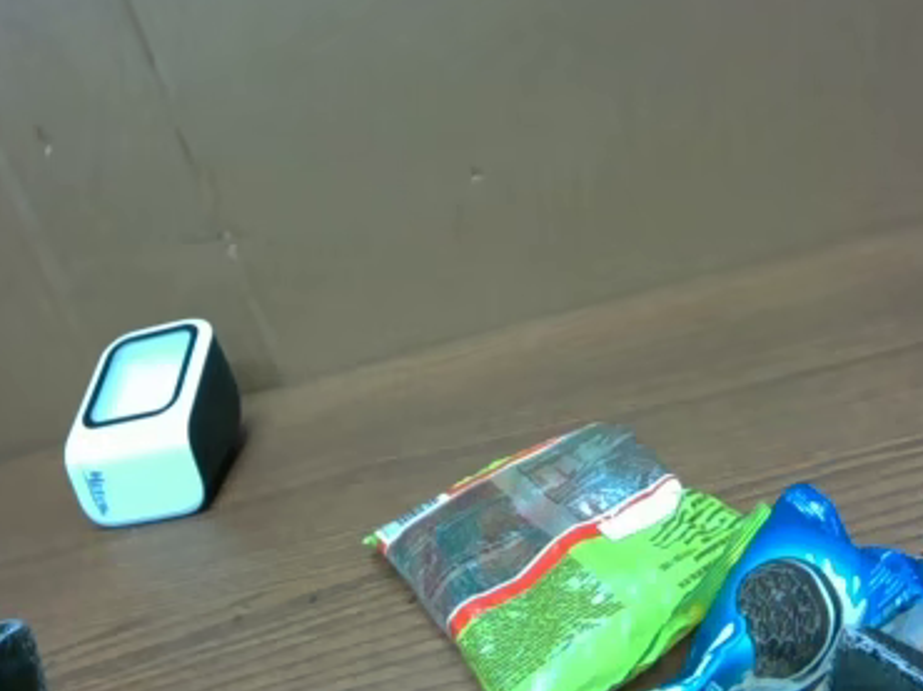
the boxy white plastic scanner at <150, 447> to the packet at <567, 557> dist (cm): 28
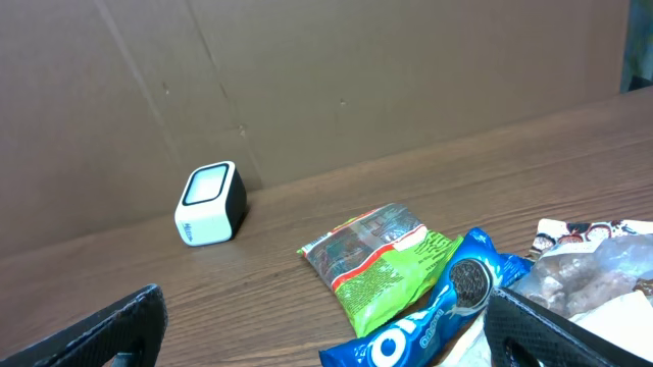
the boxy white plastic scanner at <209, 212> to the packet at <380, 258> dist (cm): 28
